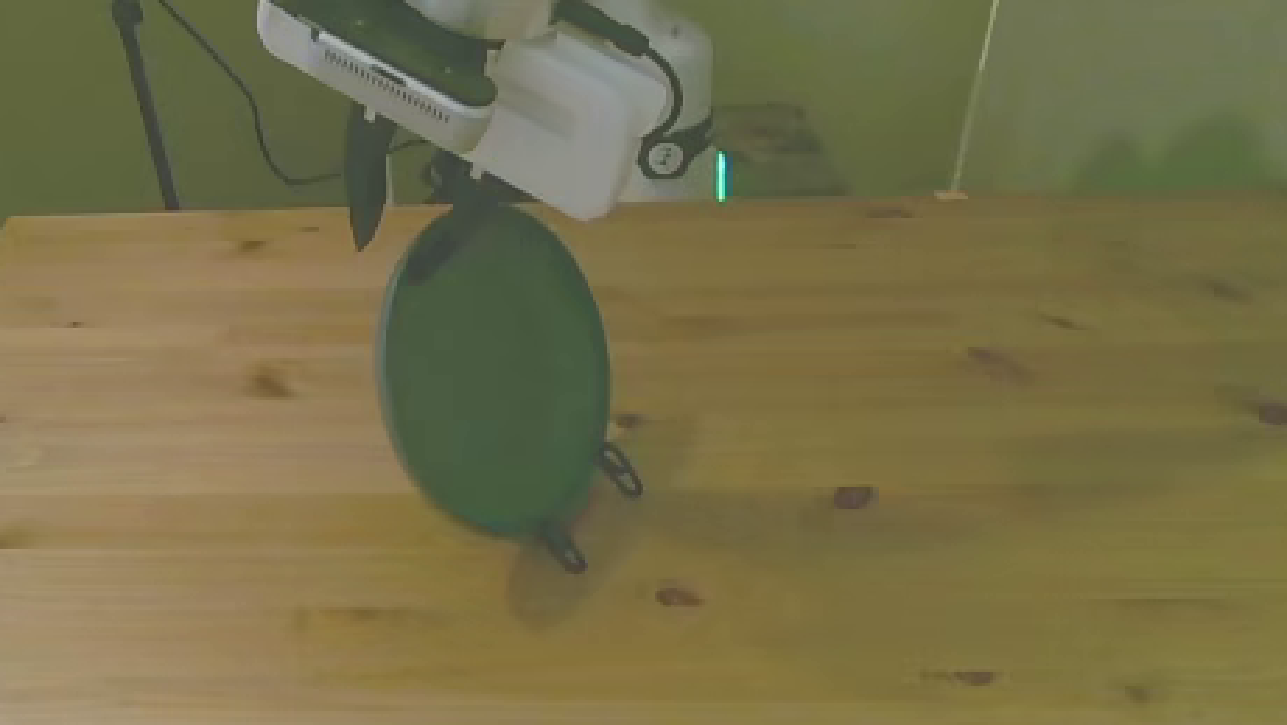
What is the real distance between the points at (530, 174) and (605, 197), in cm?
3.8
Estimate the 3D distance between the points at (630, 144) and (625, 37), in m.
0.052
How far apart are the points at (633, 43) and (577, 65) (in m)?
0.026
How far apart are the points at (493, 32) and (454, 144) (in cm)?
7.5
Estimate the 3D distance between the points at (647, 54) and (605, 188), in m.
0.065
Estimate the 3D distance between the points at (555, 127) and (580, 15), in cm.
5.2
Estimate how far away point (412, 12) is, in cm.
48.6
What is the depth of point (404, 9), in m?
0.491
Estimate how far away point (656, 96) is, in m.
0.484
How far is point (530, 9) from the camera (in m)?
0.466
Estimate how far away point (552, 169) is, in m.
0.510
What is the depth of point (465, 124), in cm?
51.9
